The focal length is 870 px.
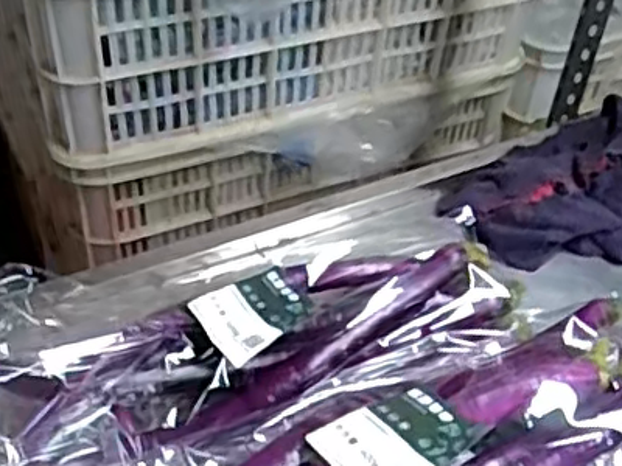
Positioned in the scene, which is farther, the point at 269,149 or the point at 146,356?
the point at 269,149

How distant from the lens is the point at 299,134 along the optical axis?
1019mm

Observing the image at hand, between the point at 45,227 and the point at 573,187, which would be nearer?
the point at 573,187

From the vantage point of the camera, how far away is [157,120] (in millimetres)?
950

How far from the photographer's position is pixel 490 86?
113.3cm

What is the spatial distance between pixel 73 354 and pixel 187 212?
53.0 centimetres

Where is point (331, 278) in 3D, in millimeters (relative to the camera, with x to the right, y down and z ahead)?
(16, 35, 661)

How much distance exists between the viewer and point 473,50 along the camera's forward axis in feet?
3.644

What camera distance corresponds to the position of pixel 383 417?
18.45 inches

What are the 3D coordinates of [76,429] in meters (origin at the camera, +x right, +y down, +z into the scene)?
(-0.144, 0.121, 0.544)

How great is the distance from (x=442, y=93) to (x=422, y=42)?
0.244 feet

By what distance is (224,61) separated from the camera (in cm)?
93.6

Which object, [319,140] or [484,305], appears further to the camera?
[319,140]

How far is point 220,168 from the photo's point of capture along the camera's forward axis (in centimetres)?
103.2

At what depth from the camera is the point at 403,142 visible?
1.054 meters

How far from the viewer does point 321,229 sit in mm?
755

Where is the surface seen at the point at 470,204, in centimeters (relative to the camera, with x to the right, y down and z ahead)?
(13.9, -2.5, 75.6)

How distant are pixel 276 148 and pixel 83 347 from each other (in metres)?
0.512

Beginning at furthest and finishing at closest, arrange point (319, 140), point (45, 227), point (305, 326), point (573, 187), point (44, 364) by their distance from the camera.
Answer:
point (45, 227) → point (319, 140) → point (573, 187) → point (305, 326) → point (44, 364)

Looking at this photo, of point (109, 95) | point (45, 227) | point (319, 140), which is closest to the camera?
point (109, 95)

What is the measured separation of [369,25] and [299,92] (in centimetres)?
11.2

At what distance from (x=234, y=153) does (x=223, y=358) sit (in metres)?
0.458

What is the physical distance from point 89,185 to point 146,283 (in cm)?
30.4
